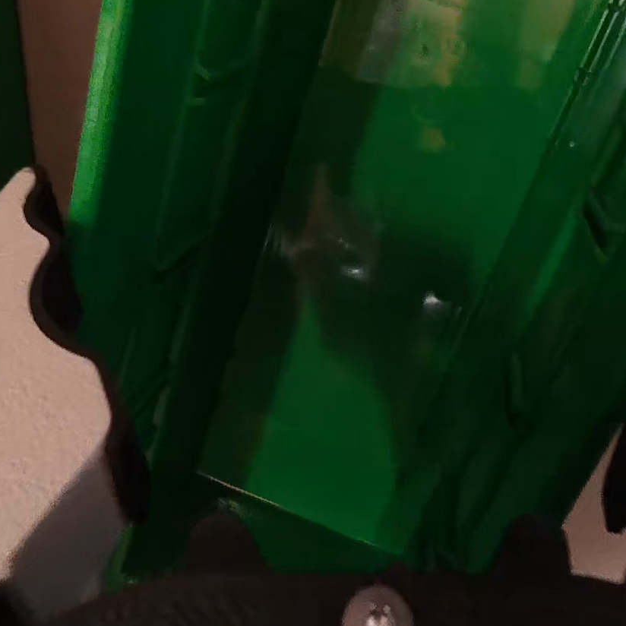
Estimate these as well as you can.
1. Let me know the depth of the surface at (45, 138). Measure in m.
0.225 m
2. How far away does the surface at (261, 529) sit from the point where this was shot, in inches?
9.7 in
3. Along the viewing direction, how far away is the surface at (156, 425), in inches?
7.2 in
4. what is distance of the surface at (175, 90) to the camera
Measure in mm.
114 mm
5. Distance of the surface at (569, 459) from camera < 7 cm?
no
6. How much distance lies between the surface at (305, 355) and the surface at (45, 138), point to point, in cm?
12.2 cm
